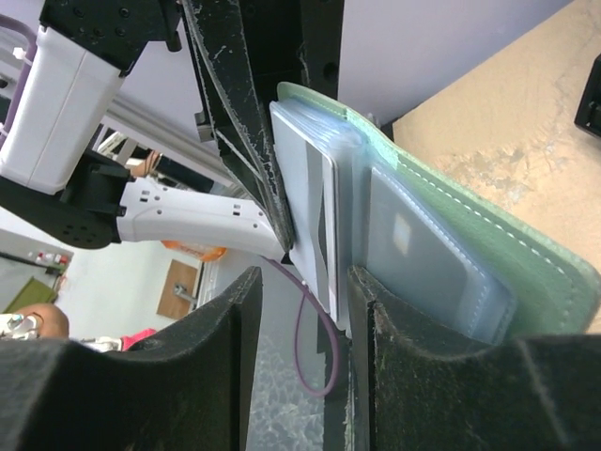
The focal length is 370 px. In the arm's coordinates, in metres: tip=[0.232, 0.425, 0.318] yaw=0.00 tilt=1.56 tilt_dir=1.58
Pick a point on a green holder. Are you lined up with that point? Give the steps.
Green holder: pixel (499, 249)
Spot straight below the gripper: (322, 278)
Offset right in the picture ~ 0.075 m
Offset up in the picture ~ -0.035 m, after correcting for the viewing angle (in raw pixels, the point is above the landing spot)
Picture right, in the arm's axes = (cos(yaw), sin(yaw)) = (cos(0.00), sin(0.00)) = (1.000, 0.000)
Picture up, in the arm's axes = (-sin(yaw), cos(yaw)) = (0.000, 1.000)
Move = offset right * picture right + offset up * picture up = 0.075 * (1.000, 0.000) + (-0.035) * (0.000, 1.000) = (0.075, -0.035) m
New position = tip + move = (0.232, 0.425) + (0.075, -0.035) = (0.307, 0.390) m
Length of the move = sqrt(0.075**2 + (-0.035)**2) = 0.083 m
Lined up (within 0.02 m)? 0.083 >= 0.02, so no
